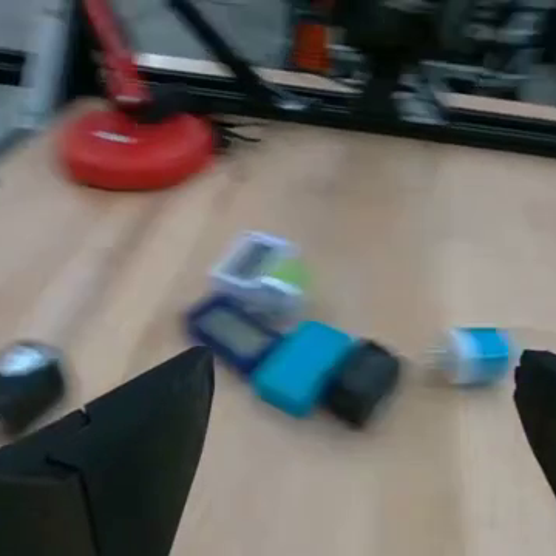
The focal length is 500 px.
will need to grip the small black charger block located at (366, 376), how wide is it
~0.030m

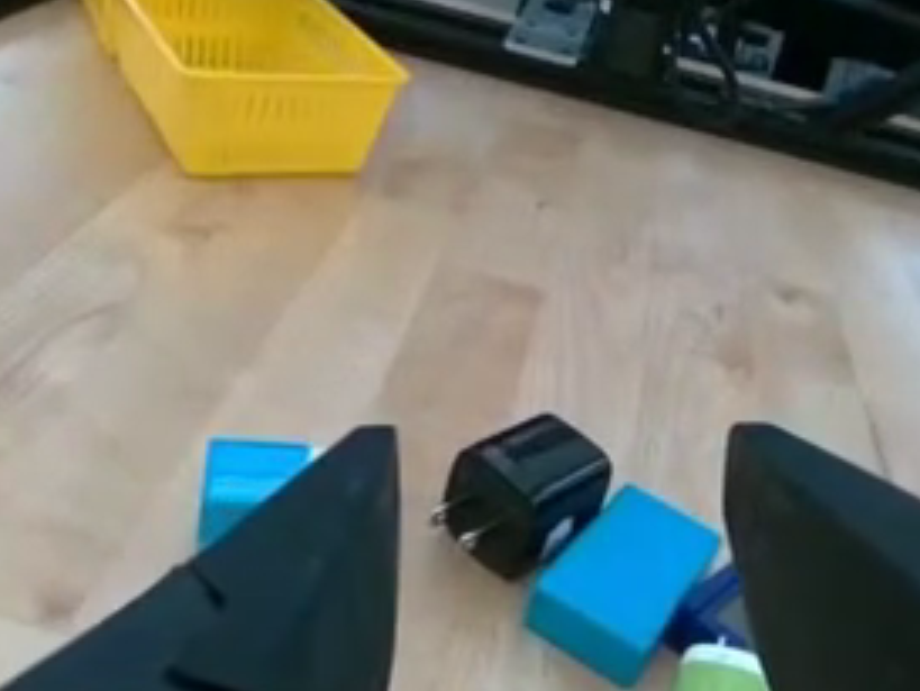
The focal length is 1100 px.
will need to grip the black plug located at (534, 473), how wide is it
~0.049m

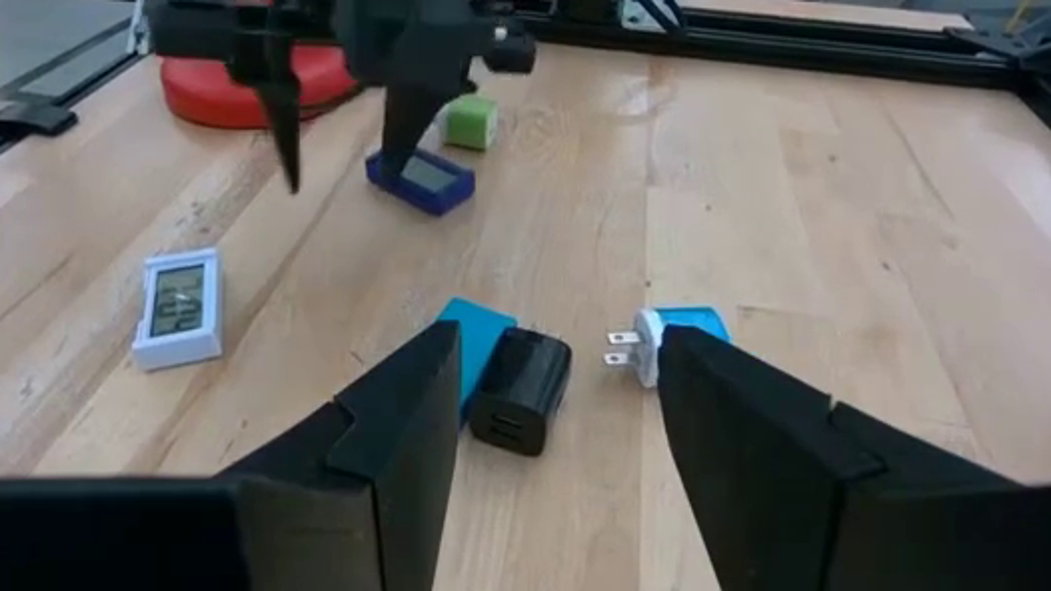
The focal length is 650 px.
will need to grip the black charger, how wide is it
~0.031m

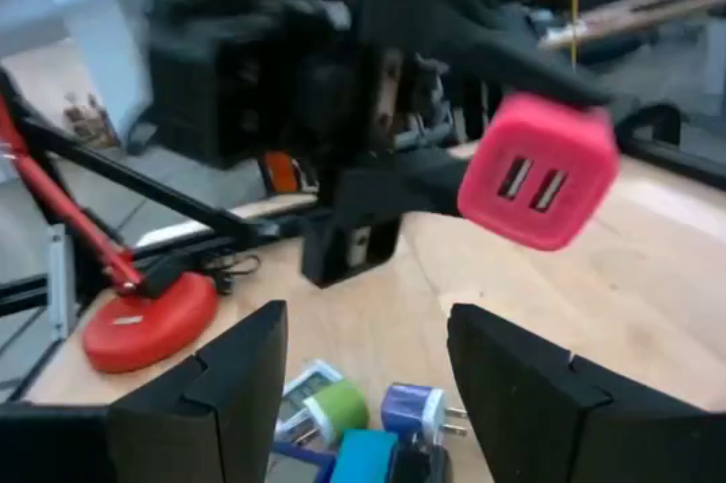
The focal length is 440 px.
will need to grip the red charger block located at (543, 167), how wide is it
~0.032m

